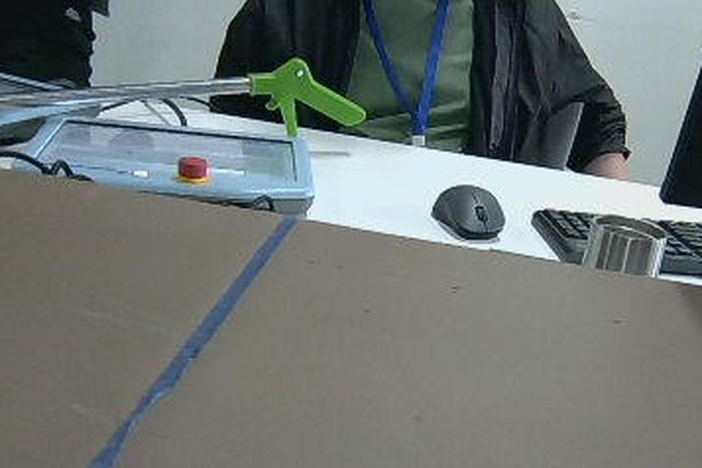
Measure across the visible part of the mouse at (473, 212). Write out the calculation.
Physical size ≈ 7.7 cm
Opposite edges: (433, 212), (502, 212)
Apparent size = 502 - 433 = 69 px
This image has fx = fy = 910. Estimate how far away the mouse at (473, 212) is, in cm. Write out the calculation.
Depth = focal length · physical size / apparent size = 910 · 7.7 / 69 = 101.6 cm
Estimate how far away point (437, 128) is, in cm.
137.1
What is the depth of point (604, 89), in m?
1.55
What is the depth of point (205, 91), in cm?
109.8
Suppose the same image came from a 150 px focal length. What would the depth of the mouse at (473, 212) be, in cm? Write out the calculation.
Depth = focal length · physical size / apparent size = 150 · 7.7 / 69 = 16.7 cm
